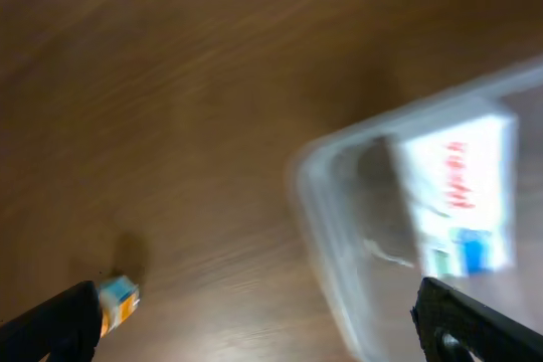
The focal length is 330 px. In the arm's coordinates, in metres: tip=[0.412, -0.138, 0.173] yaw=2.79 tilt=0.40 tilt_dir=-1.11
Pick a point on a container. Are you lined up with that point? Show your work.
Container: pixel (355, 195)
Going straight down, the gripper lands at: (324, 184)
Error right in the image ~ 0.024 m
Error up in the image ~ -0.007 m
Image right, in the arm's axes = (cos(yaw), sin(yaw)) = (cos(2.79), sin(2.79)) = (-0.939, 0.344)
Image up, in the arm's axes = (-sin(yaw), cos(yaw)) = (-0.344, -0.939)
Move = error right * image right + error up * image up = 0.024 * (-0.939, 0.344) + (-0.007) * (-0.344, -0.939) = (-0.020, 0.015) m
New position = tip + move = (0.412, -0.138) + (-0.020, 0.015) = (0.392, -0.123) m
Length of the move = sqrt((-0.020)**2 + 0.015**2) = 0.025 m
Lined up (within 0.02 m)? 0.025 >= 0.02, so no
